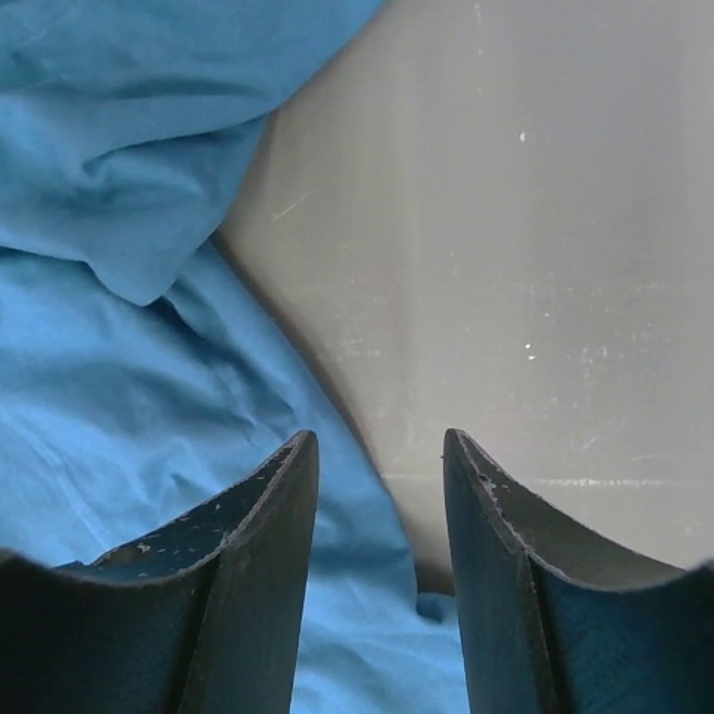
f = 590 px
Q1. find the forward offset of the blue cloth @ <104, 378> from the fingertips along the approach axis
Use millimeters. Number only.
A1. 76

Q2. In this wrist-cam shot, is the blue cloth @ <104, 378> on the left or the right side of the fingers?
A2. left

